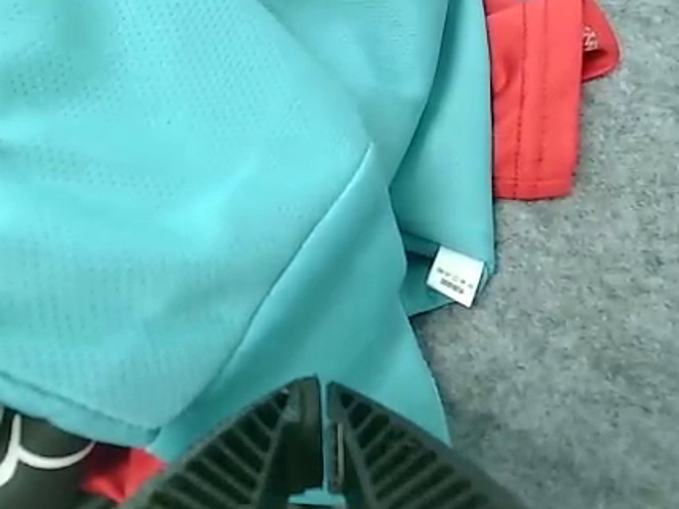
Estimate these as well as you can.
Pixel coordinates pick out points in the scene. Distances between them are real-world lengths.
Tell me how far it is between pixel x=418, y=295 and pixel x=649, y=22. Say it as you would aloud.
one hundred forty-one millimetres
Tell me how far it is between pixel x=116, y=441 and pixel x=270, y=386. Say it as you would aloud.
thirty millimetres
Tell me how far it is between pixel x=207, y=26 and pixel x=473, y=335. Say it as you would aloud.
one hundred eleven millimetres
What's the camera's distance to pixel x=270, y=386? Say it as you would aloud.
one hundred thirty-two millimetres
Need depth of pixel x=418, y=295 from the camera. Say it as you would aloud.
one hundred ninety-three millimetres
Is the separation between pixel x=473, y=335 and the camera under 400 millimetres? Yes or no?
yes
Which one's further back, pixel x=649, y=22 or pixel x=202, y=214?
pixel x=649, y=22
